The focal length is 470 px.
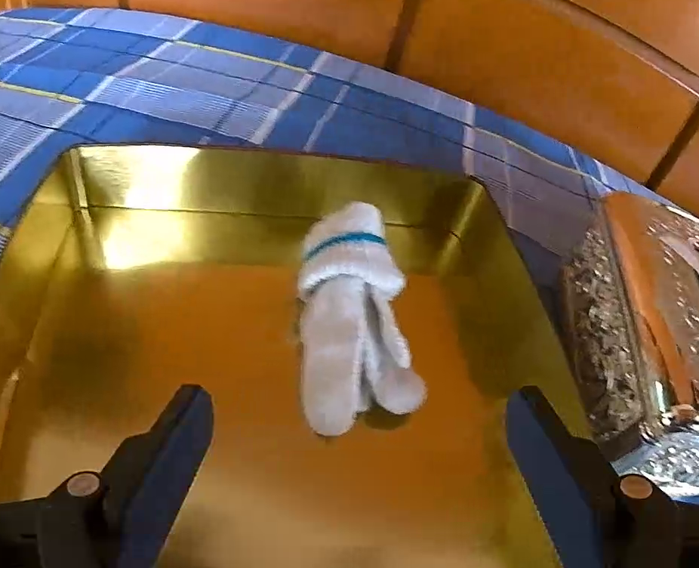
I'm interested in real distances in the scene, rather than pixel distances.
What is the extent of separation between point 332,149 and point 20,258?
25.1 cm

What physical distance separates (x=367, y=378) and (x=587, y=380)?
0.122 m

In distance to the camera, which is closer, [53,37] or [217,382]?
[217,382]

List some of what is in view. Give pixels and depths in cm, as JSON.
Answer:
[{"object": "ornate silver tissue box", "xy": [672, 341], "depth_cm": 17.8}, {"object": "gold tray", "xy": [226, 500], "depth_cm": 19.0}]

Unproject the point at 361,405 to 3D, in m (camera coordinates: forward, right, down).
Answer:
(0.230, 0.006, 0.061)

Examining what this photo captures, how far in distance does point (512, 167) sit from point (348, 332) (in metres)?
0.288

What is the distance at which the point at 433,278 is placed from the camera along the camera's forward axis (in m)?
0.302

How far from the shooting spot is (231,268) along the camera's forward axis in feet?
0.895

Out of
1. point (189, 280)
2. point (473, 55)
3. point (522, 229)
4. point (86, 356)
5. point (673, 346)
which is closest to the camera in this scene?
point (673, 346)

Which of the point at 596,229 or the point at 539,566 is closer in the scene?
the point at 539,566

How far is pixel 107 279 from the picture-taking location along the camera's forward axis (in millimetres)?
248

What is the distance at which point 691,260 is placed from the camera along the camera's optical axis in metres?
0.204

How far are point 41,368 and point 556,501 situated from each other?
238 mm

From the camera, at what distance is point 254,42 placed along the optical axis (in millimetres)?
477

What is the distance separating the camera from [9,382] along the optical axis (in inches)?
7.30

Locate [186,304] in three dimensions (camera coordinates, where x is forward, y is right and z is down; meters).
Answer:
(0.251, -0.092, 0.012)

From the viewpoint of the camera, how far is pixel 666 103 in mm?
445

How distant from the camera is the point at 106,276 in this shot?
0.814 feet
